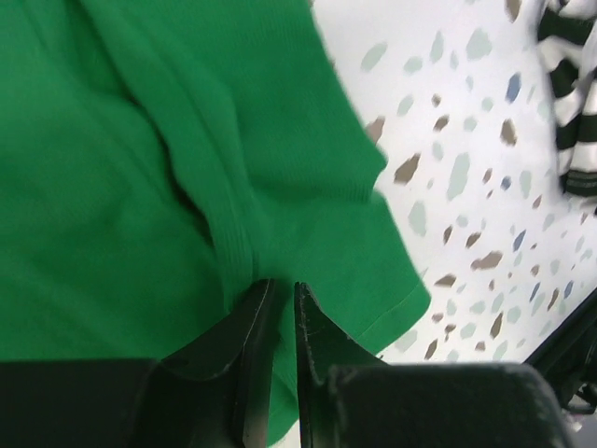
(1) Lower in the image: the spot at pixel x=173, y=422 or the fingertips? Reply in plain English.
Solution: In the image, the spot at pixel x=173, y=422 appears lower than the fingertips.
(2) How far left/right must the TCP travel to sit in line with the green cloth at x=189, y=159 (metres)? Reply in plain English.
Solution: The lateral shift required before the jaws line up with the green cloth at x=189, y=159 is 0.031 metres left.
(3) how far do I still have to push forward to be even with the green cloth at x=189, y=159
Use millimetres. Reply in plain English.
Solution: The forward distance from the fingertips along the tool axis to the green cloth at x=189, y=159 is 20 millimetres.
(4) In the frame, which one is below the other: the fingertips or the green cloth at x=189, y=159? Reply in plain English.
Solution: In the frame, the fingertips are below the green cloth at x=189, y=159.
